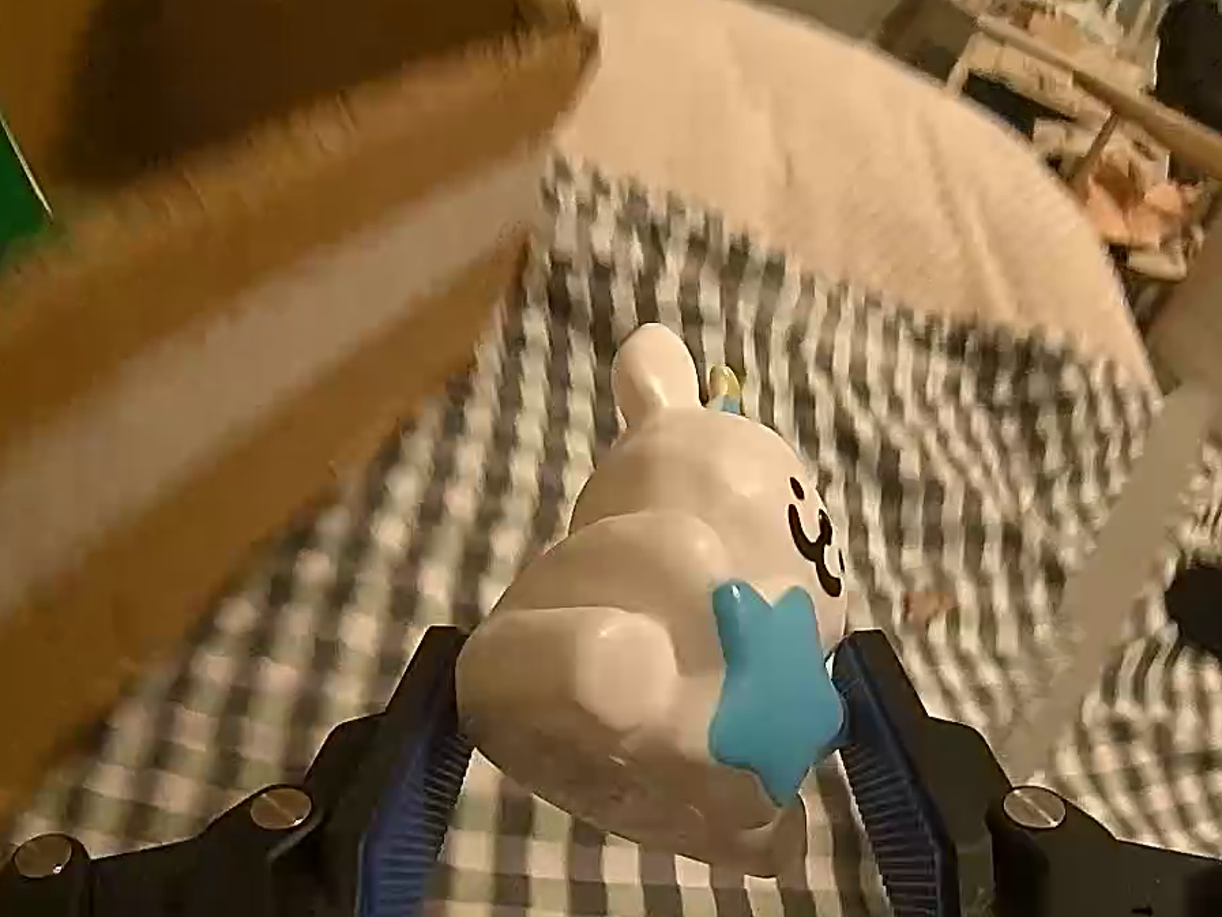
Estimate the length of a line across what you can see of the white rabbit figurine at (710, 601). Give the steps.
True size ~ 5.8 cm
Edge pixels: (594, 823), (791, 448)
Size in pixels = sqrt((791 - 594)**2 + (823 - 448)**2) = 424 px
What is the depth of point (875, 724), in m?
0.093
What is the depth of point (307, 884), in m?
0.067
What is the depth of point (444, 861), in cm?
18.2
